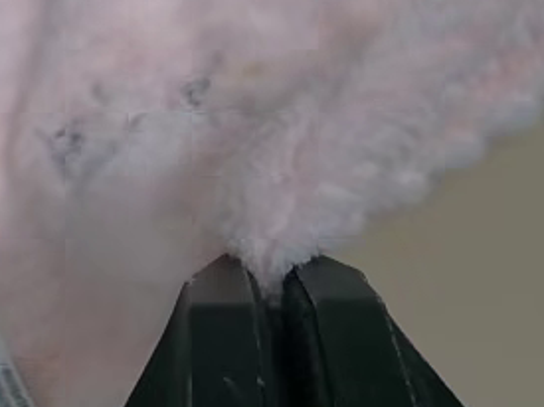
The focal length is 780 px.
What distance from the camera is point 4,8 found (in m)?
0.18

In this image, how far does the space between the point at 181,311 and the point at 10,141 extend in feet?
0.31

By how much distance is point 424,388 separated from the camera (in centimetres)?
7.1

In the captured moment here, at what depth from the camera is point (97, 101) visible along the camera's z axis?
0.500 feet

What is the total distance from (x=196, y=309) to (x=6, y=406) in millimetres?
61

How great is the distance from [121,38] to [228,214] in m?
0.08

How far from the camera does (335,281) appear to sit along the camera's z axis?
0.271 ft

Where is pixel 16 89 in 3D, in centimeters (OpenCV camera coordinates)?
(-5.5, -2.4, 16.3)

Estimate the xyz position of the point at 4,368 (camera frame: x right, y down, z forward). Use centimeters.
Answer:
(-4.4, 2.8, 12.6)

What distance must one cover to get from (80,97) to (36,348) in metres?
0.05

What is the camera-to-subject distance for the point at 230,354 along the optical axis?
71mm

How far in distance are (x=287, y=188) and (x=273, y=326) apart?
0.02 meters

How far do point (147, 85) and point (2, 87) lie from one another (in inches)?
1.45

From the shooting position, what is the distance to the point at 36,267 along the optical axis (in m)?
0.14

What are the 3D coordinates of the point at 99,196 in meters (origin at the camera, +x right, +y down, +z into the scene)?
(-0.031, -0.001, 0.137)

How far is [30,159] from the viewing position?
0.15 m

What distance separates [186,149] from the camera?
13.4cm

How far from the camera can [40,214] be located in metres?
0.14
